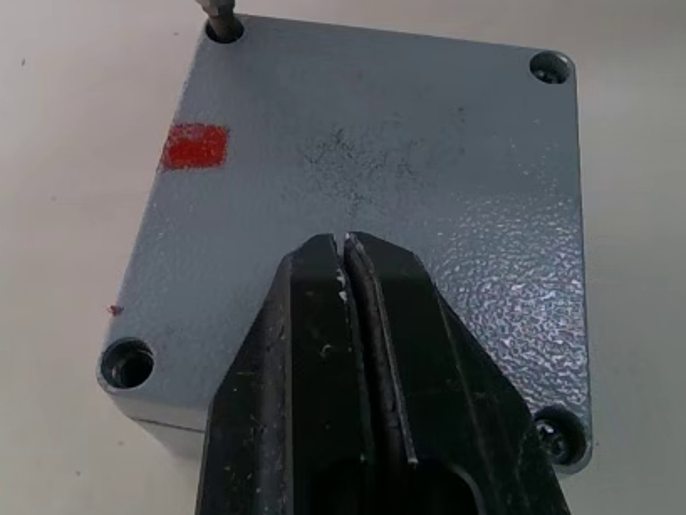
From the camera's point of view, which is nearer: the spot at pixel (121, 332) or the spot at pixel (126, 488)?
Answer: the spot at pixel (121, 332)
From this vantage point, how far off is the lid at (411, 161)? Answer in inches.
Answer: 4.1 inches
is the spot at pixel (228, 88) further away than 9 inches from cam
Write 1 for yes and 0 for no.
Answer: 0
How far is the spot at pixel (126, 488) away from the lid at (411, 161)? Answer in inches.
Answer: 3.1 inches
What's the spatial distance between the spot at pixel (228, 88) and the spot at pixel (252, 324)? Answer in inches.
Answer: 1.7 inches
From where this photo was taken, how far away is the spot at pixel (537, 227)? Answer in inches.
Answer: 4.0 inches
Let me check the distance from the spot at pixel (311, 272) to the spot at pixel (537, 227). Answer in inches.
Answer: 1.4 inches
